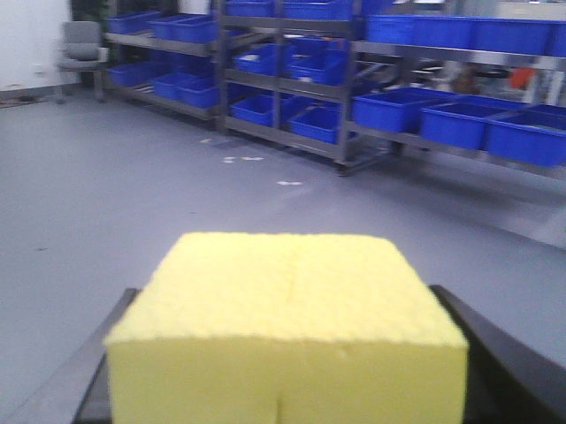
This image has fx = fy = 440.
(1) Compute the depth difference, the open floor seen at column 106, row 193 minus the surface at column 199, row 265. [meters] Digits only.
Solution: 2.47
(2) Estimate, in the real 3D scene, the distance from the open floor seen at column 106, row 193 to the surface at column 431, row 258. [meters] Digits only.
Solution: 1.82
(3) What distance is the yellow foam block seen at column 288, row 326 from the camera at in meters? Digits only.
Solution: 0.08
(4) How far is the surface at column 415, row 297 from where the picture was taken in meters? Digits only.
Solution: 0.09
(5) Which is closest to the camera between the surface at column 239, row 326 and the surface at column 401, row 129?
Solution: surface at column 239, row 326
